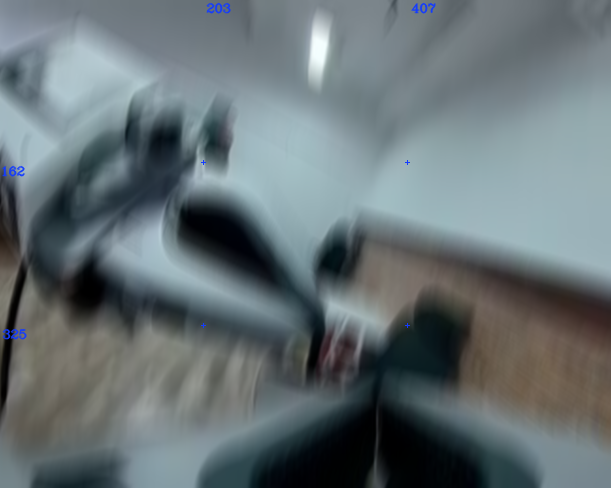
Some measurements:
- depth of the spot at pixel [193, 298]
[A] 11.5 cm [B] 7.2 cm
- [A] 11.5 cm
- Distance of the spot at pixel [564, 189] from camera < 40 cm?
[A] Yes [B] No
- [B] No
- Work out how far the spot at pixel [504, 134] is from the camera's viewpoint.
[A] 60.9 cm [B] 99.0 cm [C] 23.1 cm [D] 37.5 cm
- [B] 99.0 cm
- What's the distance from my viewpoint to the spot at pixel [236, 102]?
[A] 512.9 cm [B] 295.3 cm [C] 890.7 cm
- [B] 295.3 cm
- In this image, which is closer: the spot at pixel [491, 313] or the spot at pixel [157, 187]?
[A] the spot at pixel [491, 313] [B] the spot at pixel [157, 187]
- [B] the spot at pixel [157, 187]
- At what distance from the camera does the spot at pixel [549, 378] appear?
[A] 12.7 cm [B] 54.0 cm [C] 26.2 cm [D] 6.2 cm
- [B] 54.0 cm
